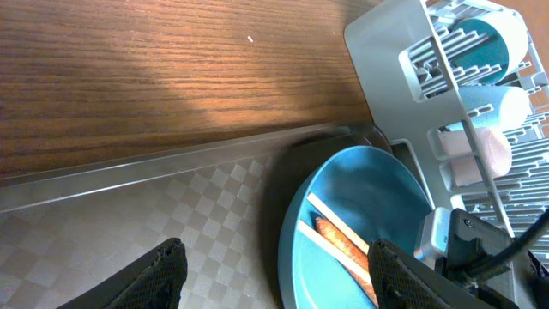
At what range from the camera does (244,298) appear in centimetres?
21.2

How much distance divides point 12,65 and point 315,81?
0.258 metres

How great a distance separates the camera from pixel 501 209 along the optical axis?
281mm

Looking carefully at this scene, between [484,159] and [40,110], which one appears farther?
[484,159]

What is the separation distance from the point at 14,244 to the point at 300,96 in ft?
0.830

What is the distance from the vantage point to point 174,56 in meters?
0.231

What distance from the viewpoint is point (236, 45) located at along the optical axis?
0.270 m

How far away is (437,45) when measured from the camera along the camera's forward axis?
0.957 feet

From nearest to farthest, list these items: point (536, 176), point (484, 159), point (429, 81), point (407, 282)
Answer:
point (407, 282) < point (484, 159) < point (429, 81) < point (536, 176)

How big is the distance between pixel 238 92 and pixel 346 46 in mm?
192

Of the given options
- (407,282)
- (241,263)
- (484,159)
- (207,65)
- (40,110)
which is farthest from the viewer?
(484,159)

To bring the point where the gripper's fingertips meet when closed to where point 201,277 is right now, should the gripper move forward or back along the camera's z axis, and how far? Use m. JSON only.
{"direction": "forward", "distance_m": 0.103}

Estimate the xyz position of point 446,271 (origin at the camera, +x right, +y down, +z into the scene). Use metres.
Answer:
(0.109, 0.075, 0.177)

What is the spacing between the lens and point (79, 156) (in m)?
0.177

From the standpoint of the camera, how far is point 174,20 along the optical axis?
239mm

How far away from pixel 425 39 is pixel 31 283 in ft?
1.250

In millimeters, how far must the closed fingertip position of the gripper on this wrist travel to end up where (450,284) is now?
52

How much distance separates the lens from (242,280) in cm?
21.4

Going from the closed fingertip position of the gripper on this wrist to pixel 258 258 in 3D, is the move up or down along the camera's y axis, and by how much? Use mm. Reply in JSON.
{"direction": "down", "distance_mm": 51}

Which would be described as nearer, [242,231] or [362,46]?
[242,231]

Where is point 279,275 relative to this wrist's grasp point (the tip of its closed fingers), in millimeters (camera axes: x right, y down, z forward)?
(3, 57, 114)

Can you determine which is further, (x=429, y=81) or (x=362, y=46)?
(x=362, y=46)

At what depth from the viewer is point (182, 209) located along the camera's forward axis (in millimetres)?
202

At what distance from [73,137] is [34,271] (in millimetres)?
80

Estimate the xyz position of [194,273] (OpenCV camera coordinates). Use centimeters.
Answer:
(-5.8, 8.4, 19.6)

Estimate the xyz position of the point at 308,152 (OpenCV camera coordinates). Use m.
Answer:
(0.032, -0.002, 0.283)

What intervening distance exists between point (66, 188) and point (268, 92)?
183 millimetres
